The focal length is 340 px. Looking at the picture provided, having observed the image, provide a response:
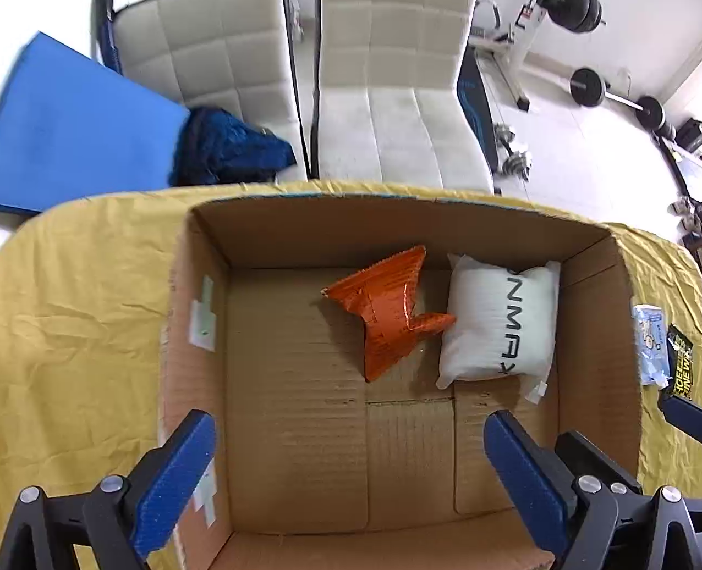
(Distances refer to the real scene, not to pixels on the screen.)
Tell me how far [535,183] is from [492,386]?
4.199 feet

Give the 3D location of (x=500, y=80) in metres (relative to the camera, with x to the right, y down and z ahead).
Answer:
(0.814, -1.145, 1.485)

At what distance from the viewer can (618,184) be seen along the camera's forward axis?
1329mm

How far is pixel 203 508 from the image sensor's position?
0.563 ft

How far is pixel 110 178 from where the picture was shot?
43.6cm

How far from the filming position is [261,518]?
21.8 centimetres

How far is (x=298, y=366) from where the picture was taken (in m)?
0.259

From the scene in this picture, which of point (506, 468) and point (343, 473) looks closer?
point (506, 468)

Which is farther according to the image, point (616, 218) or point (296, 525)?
point (616, 218)

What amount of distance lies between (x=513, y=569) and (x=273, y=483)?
0.191 metres

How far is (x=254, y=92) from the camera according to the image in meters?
0.637

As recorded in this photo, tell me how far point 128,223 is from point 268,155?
41.0cm

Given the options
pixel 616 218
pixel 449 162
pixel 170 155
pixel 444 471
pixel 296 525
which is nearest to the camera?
pixel 296 525

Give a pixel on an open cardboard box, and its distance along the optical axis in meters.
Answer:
(291, 239), 0.235 meters

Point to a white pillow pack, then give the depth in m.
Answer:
(503,321), 0.224 m

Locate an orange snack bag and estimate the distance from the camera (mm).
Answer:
[390,310], 227 mm

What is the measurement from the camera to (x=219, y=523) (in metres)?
0.190

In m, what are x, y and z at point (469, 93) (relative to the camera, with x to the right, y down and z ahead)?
(0.481, -0.796, 1.168)

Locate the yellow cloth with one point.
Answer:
(60, 338)

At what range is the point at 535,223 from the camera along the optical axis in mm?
217

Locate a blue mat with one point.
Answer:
(71, 129)

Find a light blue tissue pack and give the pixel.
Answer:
(652, 343)

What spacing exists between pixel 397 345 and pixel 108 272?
11.43 inches
